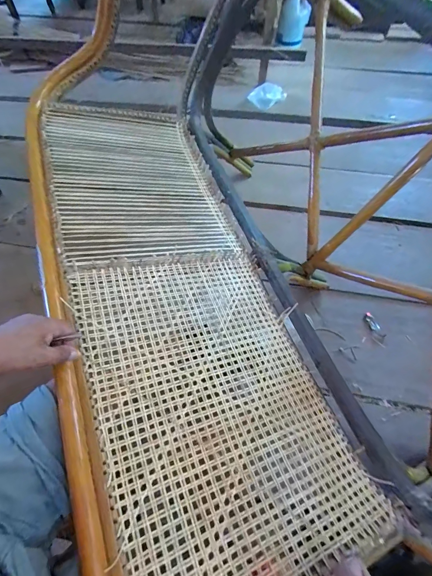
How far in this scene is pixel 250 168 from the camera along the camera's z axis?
1.18 m

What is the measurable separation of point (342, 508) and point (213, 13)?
107.3 cm

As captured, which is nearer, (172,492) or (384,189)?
(172,492)

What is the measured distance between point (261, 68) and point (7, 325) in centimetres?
174.4

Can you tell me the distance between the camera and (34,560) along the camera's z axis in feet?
1.08

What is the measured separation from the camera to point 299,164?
113.1cm

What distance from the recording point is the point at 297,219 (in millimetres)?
1072

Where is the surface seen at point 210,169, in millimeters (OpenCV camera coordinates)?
(-15, -308, 777)

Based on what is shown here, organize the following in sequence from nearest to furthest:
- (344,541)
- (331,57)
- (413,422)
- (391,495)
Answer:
(344,541), (391,495), (413,422), (331,57)

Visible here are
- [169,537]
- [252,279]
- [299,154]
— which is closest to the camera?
[169,537]

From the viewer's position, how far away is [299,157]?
3.679 feet

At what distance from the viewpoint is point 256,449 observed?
423 mm

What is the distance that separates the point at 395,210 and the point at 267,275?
0.76 meters

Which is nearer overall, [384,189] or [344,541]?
[344,541]

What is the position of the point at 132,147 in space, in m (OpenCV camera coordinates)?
(-0.207, -0.351, 0.744)

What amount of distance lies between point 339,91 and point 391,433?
162.0 centimetres

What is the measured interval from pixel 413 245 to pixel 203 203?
31.10 inches

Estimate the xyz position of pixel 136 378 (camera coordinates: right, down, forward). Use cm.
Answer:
(-11.5, 13.1, 43.2)

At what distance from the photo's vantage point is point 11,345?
13.36 inches

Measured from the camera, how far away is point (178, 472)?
38.0 cm

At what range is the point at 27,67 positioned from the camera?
1.71 meters

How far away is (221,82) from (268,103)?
1.040ft

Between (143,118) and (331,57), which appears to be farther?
(331,57)
